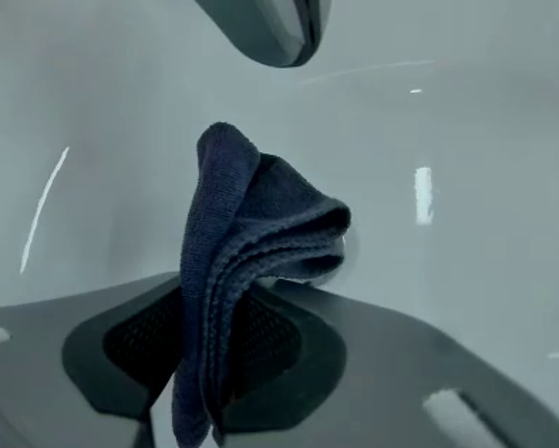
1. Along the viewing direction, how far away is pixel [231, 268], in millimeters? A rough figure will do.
94 millimeters
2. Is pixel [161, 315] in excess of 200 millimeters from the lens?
No
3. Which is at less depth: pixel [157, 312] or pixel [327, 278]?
Pixel [157, 312]
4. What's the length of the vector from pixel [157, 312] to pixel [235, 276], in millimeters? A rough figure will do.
36 millimeters
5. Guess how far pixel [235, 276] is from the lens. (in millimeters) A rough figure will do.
95 millimeters
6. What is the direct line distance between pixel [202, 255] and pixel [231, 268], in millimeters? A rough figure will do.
14 millimeters
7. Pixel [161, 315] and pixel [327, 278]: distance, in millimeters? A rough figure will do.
131 millimeters
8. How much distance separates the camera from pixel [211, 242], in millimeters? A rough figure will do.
91 millimeters
